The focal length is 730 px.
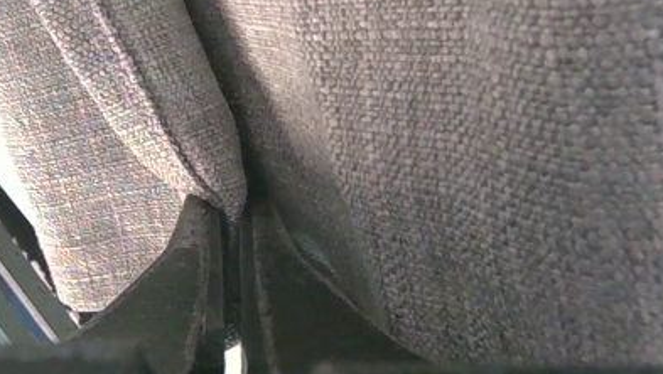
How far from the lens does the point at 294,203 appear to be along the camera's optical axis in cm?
13.4

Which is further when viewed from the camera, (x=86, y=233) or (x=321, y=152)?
(x=86, y=233)

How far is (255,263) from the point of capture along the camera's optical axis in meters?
0.104

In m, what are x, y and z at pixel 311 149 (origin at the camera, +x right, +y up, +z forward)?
(-0.004, 0.006, 0.121)

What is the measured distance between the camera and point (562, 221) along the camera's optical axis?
90mm

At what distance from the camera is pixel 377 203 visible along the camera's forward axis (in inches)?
4.41

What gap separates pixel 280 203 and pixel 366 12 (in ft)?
0.161

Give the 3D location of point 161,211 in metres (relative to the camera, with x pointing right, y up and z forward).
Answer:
(-0.035, -0.005, 0.147)

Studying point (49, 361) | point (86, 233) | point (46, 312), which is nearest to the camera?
point (49, 361)

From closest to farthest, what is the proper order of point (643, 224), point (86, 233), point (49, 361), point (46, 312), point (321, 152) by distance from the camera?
point (49, 361) < point (643, 224) < point (321, 152) < point (86, 233) < point (46, 312)

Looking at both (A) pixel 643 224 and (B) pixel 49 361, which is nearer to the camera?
(B) pixel 49 361

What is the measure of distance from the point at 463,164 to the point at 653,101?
1.02 inches

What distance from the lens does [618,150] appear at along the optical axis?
0.082 meters

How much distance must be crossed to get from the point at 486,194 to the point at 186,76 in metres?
0.060

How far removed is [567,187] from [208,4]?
0.073 m

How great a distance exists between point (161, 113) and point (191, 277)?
40mm

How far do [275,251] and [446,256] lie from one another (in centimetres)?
2.4

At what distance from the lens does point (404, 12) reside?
9.5cm

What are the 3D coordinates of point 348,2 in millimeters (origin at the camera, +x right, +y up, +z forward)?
(2, 26, 101)

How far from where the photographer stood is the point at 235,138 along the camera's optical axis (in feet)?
0.439

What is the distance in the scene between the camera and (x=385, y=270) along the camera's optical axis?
4.56 inches

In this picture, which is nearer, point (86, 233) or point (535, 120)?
point (535, 120)

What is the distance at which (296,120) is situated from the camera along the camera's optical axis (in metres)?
0.121
